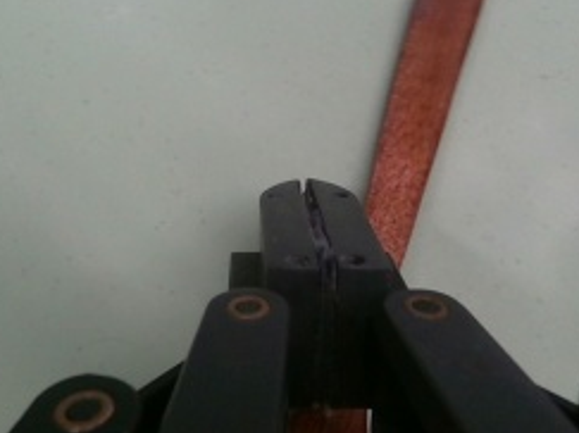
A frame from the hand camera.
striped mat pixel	Not found.
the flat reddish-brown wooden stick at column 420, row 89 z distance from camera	5 inches.
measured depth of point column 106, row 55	5 inches.
